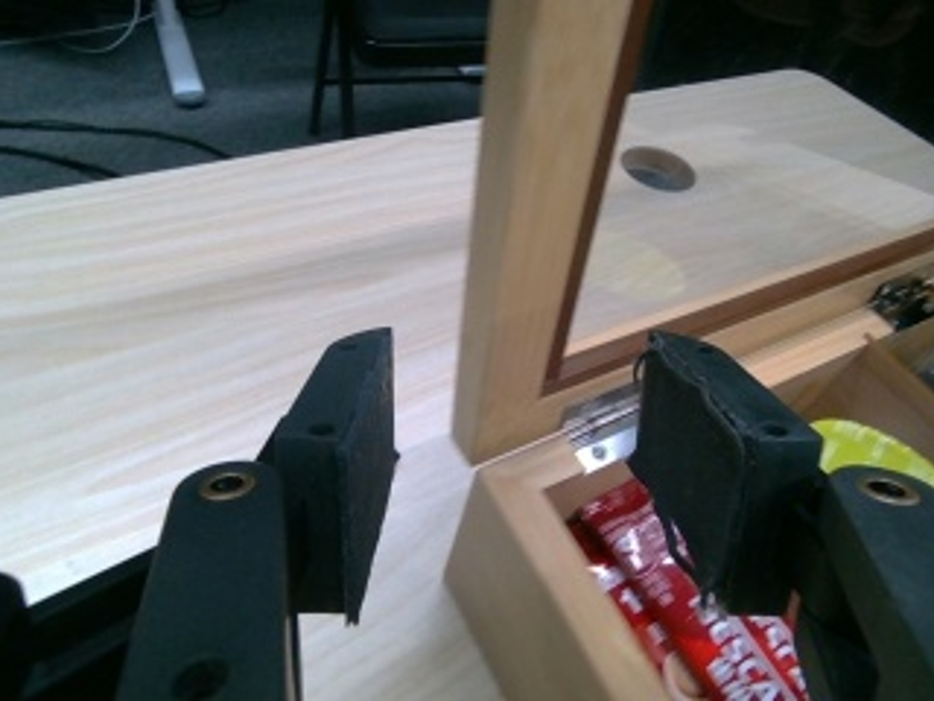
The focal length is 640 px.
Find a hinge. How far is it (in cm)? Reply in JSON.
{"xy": [602, 419], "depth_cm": 17.6}
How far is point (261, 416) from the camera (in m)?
0.247
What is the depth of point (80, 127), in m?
1.365
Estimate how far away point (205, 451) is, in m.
0.234
